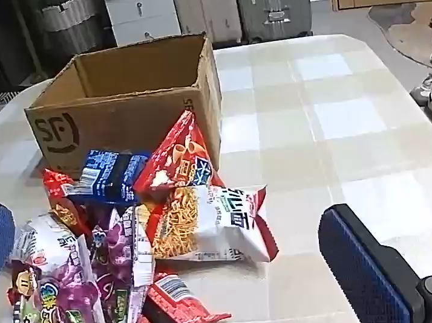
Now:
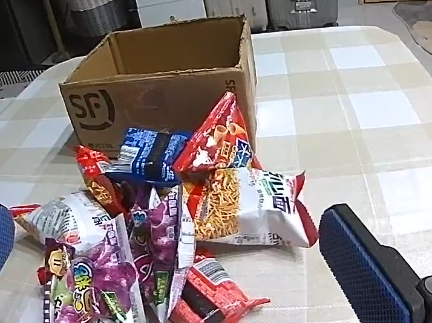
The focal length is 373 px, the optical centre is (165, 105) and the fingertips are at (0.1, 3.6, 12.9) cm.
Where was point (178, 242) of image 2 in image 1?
[134, 261]
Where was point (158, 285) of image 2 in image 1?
[119, 303]
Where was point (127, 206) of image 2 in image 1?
[91, 227]
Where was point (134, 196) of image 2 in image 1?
[98, 217]
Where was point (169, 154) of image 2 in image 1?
[128, 175]
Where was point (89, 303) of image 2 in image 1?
[55, 322]
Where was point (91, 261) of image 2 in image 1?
[57, 281]
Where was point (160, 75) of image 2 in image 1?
[119, 97]
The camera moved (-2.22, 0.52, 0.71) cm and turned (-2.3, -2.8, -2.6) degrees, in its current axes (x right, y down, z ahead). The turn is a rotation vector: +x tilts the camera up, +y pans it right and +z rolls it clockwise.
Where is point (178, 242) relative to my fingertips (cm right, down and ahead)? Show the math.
In image 1: (134, 261)
Lens distortion: too large to triangulate
Estimated depth ~ 23.1 cm
Right of the camera ~ 0.8 cm
Down from the camera ~ 8.9 cm
From the fingertips = (right, down, depth) - fingertips = (0.8, 8.9, 23.1) - (0.1, 3.6, 12.9) = (0.7, 5.3, 10.2) cm
Between the fingers? no
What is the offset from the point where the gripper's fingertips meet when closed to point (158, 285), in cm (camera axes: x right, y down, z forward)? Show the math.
In image 1: (119, 303)
Lens distortion: too large to triangulate
Estimated depth ~ 22.8 cm
Right of the camera ~ -0.5 cm
Down from the camera ~ 12.1 cm
From the fingertips = (right, down, depth) - fingertips = (-0.5, 12.1, 22.8) - (0.1, 3.6, 12.9) = (-0.6, 8.5, 9.9) cm
Between the fingers? no
